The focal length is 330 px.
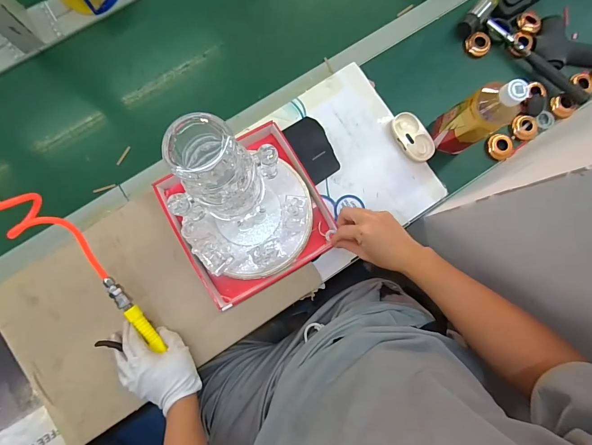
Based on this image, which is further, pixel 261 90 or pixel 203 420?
pixel 261 90

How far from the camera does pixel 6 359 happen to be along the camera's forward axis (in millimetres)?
546

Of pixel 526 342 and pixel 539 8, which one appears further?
pixel 539 8

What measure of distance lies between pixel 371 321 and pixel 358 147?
31.2cm

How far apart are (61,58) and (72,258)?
0.39 metres

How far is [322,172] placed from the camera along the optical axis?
60.0cm

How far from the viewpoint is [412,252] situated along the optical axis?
46.8cm

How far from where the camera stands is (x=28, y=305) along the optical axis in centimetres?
55.7

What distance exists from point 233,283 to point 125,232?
211 mm

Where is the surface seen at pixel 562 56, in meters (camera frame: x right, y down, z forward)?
(0.507, -0.315, 0.625)

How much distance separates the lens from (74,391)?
545 millimetres

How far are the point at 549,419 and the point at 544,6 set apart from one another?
0.79 metres

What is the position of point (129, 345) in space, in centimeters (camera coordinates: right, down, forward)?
(-26.3, 19.4, 51.9)

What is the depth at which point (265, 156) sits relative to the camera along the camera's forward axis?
1.212ft

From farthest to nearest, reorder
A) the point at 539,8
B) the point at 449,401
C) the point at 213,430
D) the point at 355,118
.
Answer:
the point at 539,8, the point at 355,118, the point at 213,430, the point at 449,401

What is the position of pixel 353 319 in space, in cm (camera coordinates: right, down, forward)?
(8.5, 14.2, 48.4)

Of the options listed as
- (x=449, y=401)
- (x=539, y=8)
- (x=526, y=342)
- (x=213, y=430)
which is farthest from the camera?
(x=539, y=8)

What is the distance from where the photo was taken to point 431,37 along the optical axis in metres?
0.64

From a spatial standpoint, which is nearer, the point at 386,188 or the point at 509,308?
the point at 509,308

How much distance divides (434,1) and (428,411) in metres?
0.72

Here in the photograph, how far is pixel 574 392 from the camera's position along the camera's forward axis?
0.829 ft

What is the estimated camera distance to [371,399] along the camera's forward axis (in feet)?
1.03

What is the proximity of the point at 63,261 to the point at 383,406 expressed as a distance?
0.55 metres
